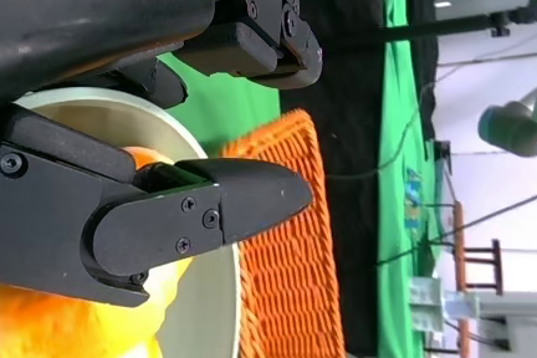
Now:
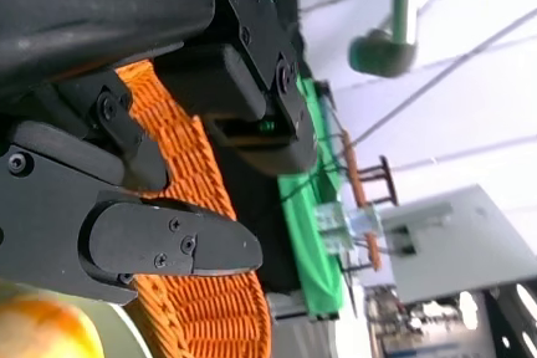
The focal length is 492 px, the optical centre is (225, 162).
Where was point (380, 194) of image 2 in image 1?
[485, 279]
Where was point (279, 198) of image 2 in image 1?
[375, 260]
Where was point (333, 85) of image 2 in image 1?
[454, 147]
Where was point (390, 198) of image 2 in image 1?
[495, 285]
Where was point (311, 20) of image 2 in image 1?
[447, 81]
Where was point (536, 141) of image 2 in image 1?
out of view
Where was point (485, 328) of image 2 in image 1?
out of view
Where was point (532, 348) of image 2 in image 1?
out of view
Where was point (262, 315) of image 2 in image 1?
out of view
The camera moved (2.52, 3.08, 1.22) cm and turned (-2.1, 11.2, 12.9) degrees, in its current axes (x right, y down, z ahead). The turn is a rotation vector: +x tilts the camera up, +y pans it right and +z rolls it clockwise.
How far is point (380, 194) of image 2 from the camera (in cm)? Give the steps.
Same point in image 1: (485, 279)
Lens distortion: small
Corrected for the turn = (485, 279) rotated by (2.1, -11.2, -12.9) degrees = (387, 206)
Parallax in y = 206 - 194 = 12 px
Pixels from centre = 206 - 162 = 44 px
Depth = (focal length × move down - pixels from centre × move ahead) / parallax = (492 × 3.08 - 44 × 1.22) / 12 = (1515.36 - 53.68) / 12 = 1461.68 / 12 = 121.8 cm
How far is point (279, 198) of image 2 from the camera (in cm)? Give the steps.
Same point in image 1: (375, 260)
Lens distortion: small
Corrected for the turn = (375, 260) rotated by (2.1, -11.2, -12.9) degrees = (290, 214)
Parallax in y = 214 - 198 = 16 px
Pixels from centre = 214 - 162 = 52 px
Depth = (focal length × move down - pixels from centre × move ahead) / parallax = (492 × 3.08 - 52 × 1.22) / 16 = (1515.36 - 63.44) / 16 = 1451.92 / 16 = 90.7 cm
